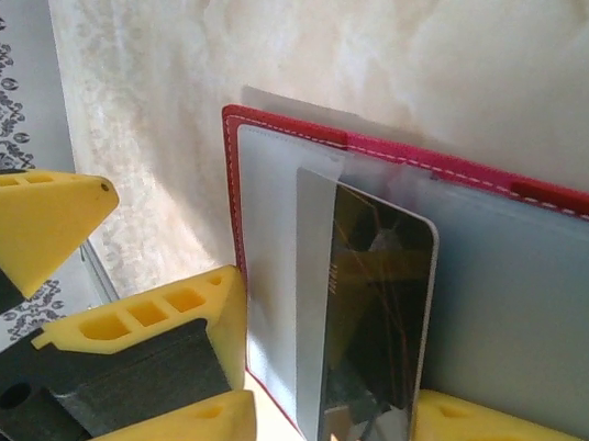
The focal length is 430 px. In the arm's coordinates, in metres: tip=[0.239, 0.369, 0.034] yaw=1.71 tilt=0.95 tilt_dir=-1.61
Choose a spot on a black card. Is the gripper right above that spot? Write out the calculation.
Black card: at (378, 311)
Spot straight below the gripper: (365, 394)
Offset right in the picture ≈ 0.003 m
Offset up in the picture ≈ 0.023 m
Picture right, in the arm's axes = (cos(yaw), sin(yaw)) = (cos(1.71), sin(1.71)) = (-0.139, 0.990)
Picture up, in the arm's axes = (-sin(yaw), cos(yaw)) = (-0.990, -0.139)
Move = offset right × picture right + offset up × picture up = 0.003 × (-0.139, 0.990) + 0.023 × (-0.990, -0.139) = (-0.023, 0.000) m
Target = tip + move = (0.239, 0.369) + (-0.023, 0.000) = (0.216, 0.369) m
Length of the move = √((-0.023)² + 0.000²) = 0.023 m
Lined up (within 0.02 m)? 0.023 ≥ 0.02, so no
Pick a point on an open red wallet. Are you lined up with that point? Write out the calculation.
Open red wallet: at (548, 298)
Spot straight below the gripper: (365, 394)
Offset right in the picture ≈ 0.033 m
Offset up in the picture ≈ 0.034 m
Picture right, in the arm's axes = (cos(yaw), sin(yaw)) = (cos(1.71), sin(1.71)) = (-0.139, 0.990)
Picture up, in the arm's axes = (-sin(yaw), cos(yaw)) = (-0.990, -0.139)
Move = offset right × picture right + offset up × picture up = 0.033 × (-0.139, 0.990) + 0.034 × (-0.990, -0.139) = (-0.038, 0.028) m
Target = tip + move = (0.239, 0.369) + (-0.038, 0.028) = (0.201, 0.397) m
Length of the move = √((-0.038)² + 0.028²) = 0.047 m
Lined up (within 0.02 m)? 0.047 ≥ 0.02, so no
